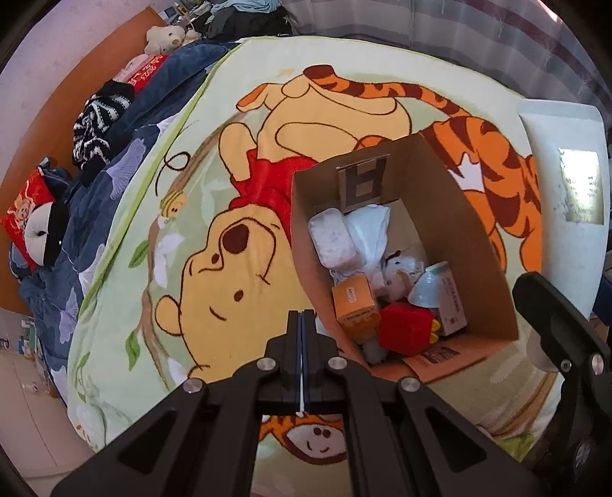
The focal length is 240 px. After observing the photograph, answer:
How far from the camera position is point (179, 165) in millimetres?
464

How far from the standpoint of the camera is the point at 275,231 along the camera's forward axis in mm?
374

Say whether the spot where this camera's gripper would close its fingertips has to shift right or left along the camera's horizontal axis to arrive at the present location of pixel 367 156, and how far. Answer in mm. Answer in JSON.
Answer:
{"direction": "right", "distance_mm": 68}

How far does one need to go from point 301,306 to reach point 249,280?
89 millimetres

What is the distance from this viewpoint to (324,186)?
251 mm

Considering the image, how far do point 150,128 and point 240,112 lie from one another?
1.164 ft

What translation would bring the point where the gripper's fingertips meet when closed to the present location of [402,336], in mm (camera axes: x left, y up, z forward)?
(-114, -55, 107)

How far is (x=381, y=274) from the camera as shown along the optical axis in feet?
0.934

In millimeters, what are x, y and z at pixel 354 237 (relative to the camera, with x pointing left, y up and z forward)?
(-61, 22, 273)

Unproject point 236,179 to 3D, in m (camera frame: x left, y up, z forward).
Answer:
(0.122, 0.146, 0.416)

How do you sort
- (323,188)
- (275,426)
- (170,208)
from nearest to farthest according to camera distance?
(323,188) → (275,426) → (170,208)

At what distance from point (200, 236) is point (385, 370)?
0.361 metres

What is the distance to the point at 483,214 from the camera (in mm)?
322

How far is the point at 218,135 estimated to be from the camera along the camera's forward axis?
0.464m

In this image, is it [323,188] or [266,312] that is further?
[266,312]

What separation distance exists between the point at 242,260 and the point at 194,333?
0.149 meters

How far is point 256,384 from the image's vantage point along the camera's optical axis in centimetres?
7.1

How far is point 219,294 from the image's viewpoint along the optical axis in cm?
35.8

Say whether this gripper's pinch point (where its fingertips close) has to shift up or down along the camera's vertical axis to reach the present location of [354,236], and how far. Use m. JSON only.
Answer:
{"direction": "up", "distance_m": 0.059}

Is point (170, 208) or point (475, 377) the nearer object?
point (475, 377)

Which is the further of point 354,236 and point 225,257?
point 225,257

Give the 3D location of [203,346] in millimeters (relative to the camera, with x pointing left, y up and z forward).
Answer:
(161, -147, 343)

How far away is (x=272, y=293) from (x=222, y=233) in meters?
0.137

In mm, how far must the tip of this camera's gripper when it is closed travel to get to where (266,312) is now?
223

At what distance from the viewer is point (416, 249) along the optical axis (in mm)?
319

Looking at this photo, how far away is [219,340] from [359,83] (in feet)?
2.008

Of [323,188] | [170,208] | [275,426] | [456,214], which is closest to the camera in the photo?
[456,214]
